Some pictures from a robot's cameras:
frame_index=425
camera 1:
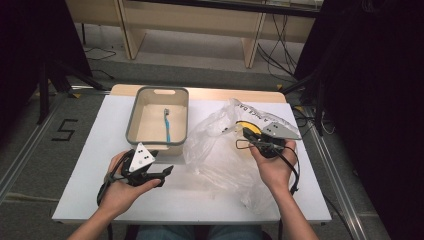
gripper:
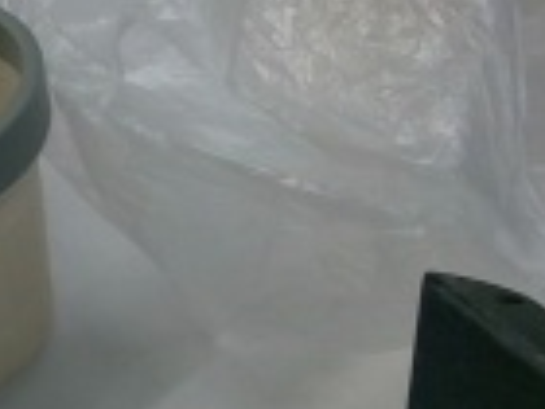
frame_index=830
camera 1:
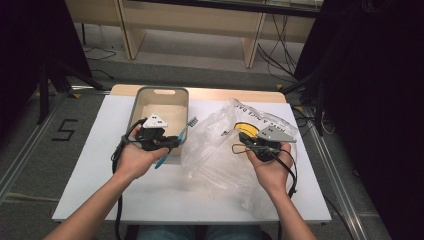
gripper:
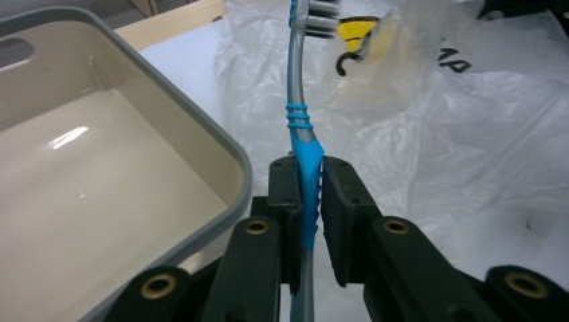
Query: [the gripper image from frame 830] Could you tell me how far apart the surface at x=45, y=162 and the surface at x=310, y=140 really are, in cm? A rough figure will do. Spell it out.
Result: Twenty-nine centimetres.
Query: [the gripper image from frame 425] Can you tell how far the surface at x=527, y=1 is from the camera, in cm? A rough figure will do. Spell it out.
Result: Thirty-seven centimetres.
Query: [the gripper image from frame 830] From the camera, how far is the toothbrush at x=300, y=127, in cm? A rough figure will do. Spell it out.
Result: Nine centimetres.
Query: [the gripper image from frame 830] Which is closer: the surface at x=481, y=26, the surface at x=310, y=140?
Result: The surface at x=310, y=140.
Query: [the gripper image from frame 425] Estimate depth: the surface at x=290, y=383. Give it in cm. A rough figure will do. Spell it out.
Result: Twenty-four centimetres.
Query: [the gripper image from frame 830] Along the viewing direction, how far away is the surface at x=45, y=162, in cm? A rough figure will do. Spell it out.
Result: Twenty-seven centimetres.
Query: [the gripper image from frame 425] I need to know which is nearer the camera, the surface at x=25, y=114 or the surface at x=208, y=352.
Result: The surface at x=25, y=114.
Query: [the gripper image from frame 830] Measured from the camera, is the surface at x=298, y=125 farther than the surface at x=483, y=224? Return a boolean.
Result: False
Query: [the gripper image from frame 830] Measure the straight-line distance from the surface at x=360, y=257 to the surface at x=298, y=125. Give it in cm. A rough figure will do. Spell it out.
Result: Four centimetres.
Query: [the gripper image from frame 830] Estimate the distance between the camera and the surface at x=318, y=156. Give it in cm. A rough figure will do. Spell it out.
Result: Nine centimetres.
